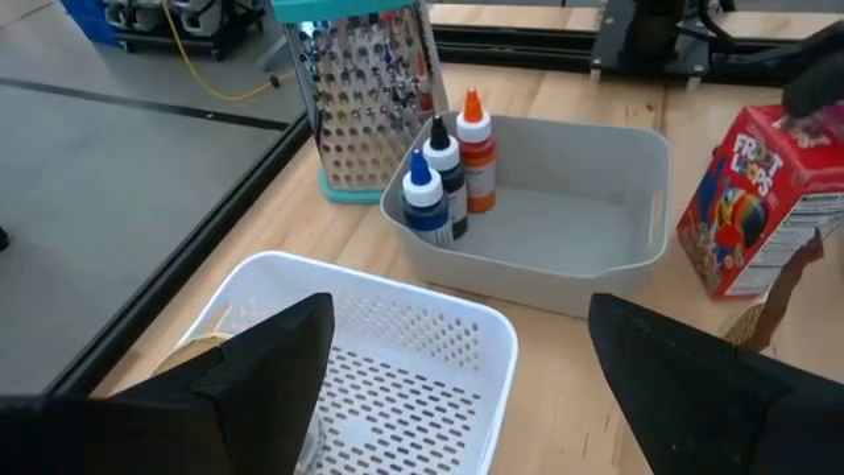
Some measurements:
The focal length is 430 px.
Would the fingertips go beyond being level with the grey bin located at [579, 226] if the gripper moved 600 millimeters the way it points? Return a boolean. Answer: true
Toward the white perforated basket located at [394, 356], how far does the grey bin located at [579, 226] need to go in each camera direction: left/right, up/down, forward/back? Answer: left: 160 millimeters, then down: 100 millimeters, then back: 59 millimeters
